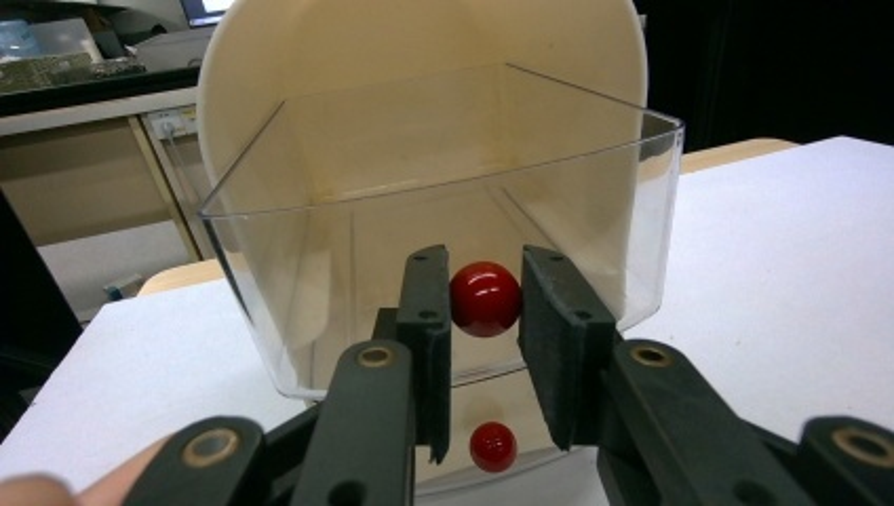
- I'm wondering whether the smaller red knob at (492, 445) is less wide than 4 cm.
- Yes.
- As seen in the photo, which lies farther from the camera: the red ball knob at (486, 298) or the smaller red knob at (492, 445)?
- My answer is the smaller red knob.
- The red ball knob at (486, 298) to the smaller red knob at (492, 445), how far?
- It's about 8.8 cm.
